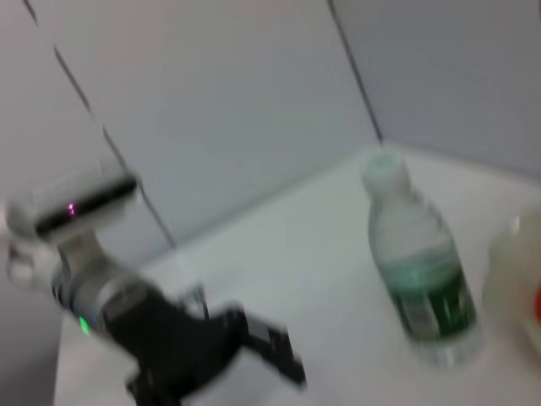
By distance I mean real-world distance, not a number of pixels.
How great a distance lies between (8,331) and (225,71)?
528 mm

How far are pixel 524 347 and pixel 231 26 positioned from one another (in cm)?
59.0

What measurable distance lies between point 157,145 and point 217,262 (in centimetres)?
21.0

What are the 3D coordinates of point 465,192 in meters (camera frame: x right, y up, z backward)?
(0.232, 0.014, -0.632)

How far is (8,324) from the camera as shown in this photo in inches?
31.73

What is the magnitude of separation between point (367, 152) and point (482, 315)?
48.2cm

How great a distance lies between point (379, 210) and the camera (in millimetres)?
365

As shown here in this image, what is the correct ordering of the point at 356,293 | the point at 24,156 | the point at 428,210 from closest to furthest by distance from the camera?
the point at 428,210 → the point at 356,293 → the point at 24,156

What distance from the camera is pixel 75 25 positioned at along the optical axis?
712 mm

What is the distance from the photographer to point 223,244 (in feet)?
2.568

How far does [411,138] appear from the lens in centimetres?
79.3

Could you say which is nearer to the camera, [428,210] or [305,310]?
[428,210]

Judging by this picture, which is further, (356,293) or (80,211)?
(356,293)

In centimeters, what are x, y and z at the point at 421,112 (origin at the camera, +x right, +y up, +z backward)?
(20.5, 12.9, -72.6)

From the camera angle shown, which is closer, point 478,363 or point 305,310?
point 478,363

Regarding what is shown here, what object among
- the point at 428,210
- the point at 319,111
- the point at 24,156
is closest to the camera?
the point at 428,210

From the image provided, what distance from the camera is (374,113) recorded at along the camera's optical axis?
863 millimetres

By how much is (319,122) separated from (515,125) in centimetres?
34.8

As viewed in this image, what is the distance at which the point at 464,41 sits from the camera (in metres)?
0.566

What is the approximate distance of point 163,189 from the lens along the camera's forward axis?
0.816m

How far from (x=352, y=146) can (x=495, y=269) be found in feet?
1.668

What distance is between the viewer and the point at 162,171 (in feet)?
2.648

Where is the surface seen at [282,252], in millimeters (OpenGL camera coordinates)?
(9, -65, -682)
